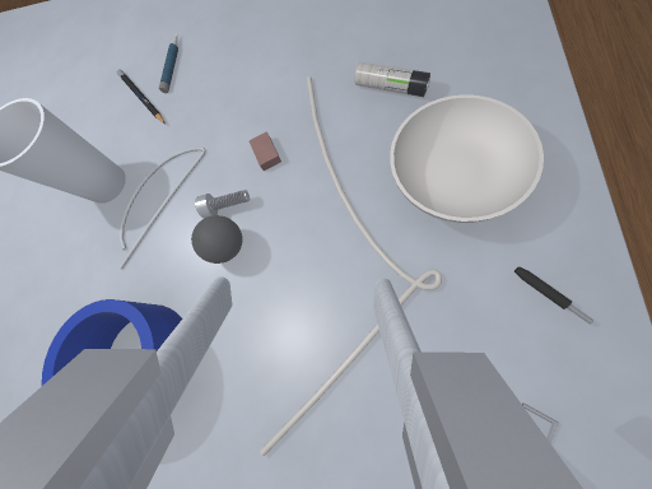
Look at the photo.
**Question:** Which one is closer to the lens, the bowl near column 466, row 158 or the hex key near column 546, row 418, in this image? Answer in JSON.
**Answer:** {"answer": "hex key"}

**Question:** Compute the depth of the bolt near column 214, row 204 in camera coordinates. Report lengths in cm. Answer in JSON.
**Answer:** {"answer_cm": 28.4}

**Question:** Please give distance of the bolt near column 214, row 204 from the plug near column 550, row 293. Report lengths in cm. Answer in JSON.
**Answer:** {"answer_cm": 28.9}

**Question:** Is the block near column 265, row 150 located more distant from the camera compared to the plug near column 550, row 293? Answer in JSON.
**Answer:** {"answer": true}

**Question:** Which is closest to the camera between pixel column 437, row 248 and pixel column 83, row 227? Answer in JSON.
**Answer:** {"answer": "pixel column 437, row 248"}

